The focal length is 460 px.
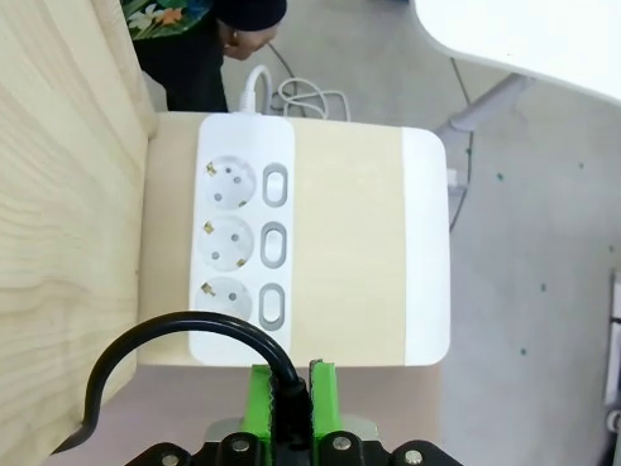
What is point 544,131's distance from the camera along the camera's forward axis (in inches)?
62.65

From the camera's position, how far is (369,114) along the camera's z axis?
1.434m

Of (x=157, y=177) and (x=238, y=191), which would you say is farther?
(x=157, y=177)

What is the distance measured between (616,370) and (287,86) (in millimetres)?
1611

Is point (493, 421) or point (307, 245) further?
point (493, 421)

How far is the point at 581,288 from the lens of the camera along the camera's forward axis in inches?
59.82

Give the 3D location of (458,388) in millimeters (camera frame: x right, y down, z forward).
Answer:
(482, 492, 1369)

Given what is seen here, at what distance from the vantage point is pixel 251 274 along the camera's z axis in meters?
0.305

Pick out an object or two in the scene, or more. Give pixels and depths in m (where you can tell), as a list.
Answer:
- cable (153, 335)
- power strip (242, 239): 0.308 m

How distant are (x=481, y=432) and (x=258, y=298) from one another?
136.5 cm

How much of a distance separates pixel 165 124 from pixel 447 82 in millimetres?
1383

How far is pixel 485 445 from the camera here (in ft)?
4.446

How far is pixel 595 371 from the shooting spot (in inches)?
58.30

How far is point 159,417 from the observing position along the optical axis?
14.17 inches

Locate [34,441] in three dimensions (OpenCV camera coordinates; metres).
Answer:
(-0.094, 0.070, 0.125)

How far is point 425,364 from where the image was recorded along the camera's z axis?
0.356 meters

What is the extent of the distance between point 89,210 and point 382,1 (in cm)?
161.0

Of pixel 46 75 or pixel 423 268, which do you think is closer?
pixel 46 75
